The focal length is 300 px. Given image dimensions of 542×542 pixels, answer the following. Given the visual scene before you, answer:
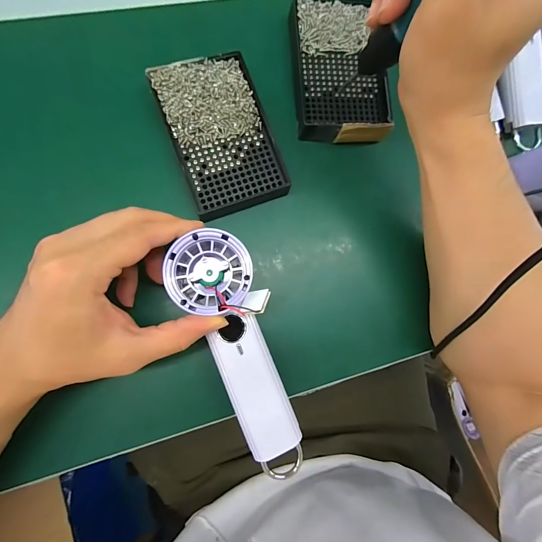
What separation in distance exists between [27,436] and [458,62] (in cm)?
37.4

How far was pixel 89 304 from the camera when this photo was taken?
6.42 inches

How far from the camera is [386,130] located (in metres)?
0.28

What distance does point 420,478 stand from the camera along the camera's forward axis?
368mm

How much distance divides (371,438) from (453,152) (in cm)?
35.7

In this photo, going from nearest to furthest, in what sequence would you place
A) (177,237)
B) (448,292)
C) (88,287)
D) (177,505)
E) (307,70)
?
1. (88,287)
2. (177,237)
3. (448,292)
4. (307,70)
5. (177,505)

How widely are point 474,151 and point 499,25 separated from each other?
0.213 ft

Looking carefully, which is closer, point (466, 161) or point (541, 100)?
point (466, 161)

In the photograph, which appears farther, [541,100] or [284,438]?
[541,100]

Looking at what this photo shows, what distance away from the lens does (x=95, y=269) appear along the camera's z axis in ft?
0.54

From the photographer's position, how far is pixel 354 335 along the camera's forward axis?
0.29 metres

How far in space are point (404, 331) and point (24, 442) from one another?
331 millimetres

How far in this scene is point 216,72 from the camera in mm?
265

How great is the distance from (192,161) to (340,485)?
1.186 ft

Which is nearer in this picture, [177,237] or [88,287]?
[88,287]

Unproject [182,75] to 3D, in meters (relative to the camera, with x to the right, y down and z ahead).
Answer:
(-0.078, -0.172, 0.260)

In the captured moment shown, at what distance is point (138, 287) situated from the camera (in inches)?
9.55

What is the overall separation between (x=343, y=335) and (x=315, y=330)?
3.0cm

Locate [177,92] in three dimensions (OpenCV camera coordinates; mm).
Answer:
(-81, -156, 258)

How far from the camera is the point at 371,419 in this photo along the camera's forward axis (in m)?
0.41

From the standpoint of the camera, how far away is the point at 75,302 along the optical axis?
0.16 m

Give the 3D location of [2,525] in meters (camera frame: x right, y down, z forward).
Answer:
(-0.275, 0.261, 0.303)

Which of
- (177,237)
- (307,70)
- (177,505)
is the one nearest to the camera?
(177,237)
